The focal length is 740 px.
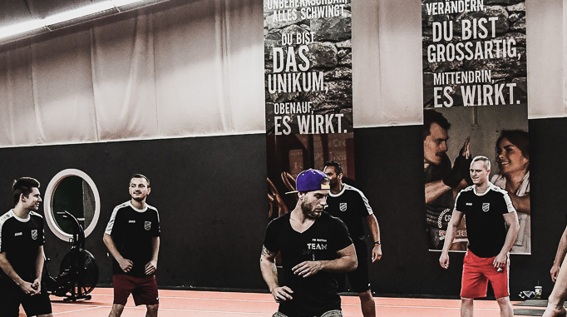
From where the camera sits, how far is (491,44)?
422 inches

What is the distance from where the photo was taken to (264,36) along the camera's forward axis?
12.5 metres

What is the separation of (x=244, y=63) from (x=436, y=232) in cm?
454

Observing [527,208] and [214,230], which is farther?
[214,230]

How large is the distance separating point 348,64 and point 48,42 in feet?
22.3

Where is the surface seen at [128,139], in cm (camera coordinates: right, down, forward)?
(-295, -35, 1430)

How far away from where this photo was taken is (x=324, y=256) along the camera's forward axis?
4295 mm

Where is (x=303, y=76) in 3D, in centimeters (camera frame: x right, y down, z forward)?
(32, -130, 1210)

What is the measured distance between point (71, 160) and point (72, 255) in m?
3.05

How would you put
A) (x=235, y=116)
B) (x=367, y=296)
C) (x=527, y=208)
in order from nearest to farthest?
(x=367, y=296) < (x=527, y=208) < (x=235, y=116)

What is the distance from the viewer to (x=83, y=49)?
14.8m

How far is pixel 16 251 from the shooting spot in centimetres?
609

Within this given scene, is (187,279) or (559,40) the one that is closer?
(559,40)

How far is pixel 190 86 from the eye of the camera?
13.6 meters

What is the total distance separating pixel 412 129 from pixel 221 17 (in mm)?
4097

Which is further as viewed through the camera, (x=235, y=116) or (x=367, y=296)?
(x=235, y=116)

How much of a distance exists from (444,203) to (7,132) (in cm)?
972

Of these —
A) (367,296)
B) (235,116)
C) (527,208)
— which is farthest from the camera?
(235,116)

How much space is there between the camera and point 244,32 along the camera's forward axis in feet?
42.9

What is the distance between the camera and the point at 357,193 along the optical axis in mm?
7515

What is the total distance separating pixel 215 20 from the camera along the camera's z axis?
13414 millimetres

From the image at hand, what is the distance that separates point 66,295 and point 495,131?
7504mm

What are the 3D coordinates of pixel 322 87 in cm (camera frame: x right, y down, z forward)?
(62, -111, 1193)
